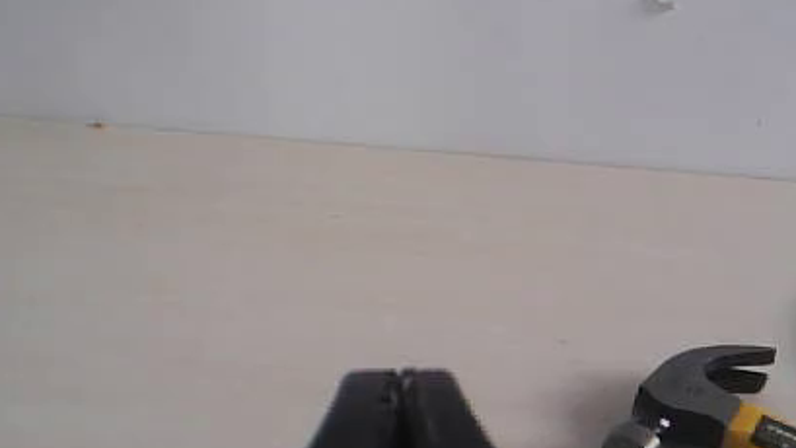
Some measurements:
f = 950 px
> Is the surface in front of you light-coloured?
Yes, it is.
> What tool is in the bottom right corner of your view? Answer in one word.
Hammer
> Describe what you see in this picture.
A dark gripper points over a mostly bare, pale surface with a light wall behind it, and a claw hammer with a black and yellow handle area is partly visible at the lower right.
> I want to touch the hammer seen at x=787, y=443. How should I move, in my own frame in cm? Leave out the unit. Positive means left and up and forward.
(-16.5, -17.5, 24.4)
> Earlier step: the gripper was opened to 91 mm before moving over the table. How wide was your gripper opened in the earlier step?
91 mm
